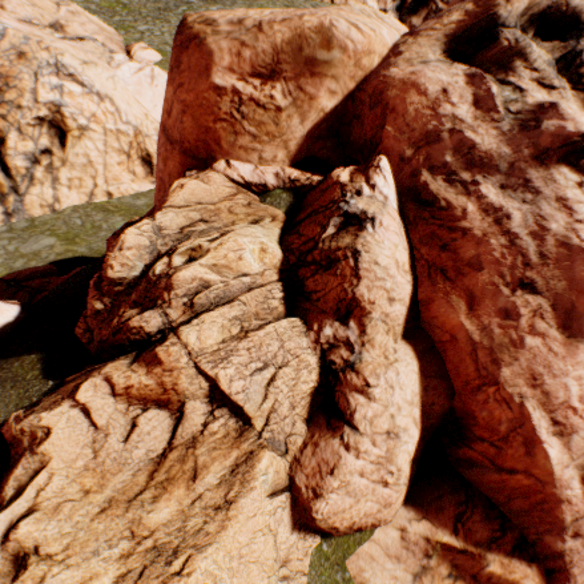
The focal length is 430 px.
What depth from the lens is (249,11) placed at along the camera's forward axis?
7.99 metres

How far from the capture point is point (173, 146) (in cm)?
824

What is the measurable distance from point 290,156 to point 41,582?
6.92m

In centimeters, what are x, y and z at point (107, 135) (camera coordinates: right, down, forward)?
(-859, -737, 2046)

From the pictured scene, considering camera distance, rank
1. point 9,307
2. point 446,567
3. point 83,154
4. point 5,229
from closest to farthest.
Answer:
point 446,567 → point 9,307 → point 5,229 → point 83,154

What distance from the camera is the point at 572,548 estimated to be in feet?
16.7

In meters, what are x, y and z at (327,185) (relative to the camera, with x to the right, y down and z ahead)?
(0.62, -1.77, 7.03)

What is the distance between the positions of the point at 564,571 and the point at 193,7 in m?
54.5

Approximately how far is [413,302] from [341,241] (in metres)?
1.49

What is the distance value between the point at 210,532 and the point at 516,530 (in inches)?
157

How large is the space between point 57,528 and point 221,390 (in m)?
2.43

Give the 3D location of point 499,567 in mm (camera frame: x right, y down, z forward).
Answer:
(2671, 3526, 5334)

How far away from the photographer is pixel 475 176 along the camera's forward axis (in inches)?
247

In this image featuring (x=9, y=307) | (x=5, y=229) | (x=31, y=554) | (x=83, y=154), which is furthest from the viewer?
(x=83, y=154)

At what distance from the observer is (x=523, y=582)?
5214 mm

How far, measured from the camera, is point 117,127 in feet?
68.5

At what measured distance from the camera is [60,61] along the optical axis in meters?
19.2

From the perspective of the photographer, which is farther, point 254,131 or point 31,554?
point 254,131

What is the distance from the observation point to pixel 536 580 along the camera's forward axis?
5.23 m

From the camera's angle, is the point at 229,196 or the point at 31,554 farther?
the point at 229,196

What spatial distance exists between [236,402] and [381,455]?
6.88ft

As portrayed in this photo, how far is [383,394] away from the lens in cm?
577

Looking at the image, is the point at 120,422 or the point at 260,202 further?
the point at 260,202
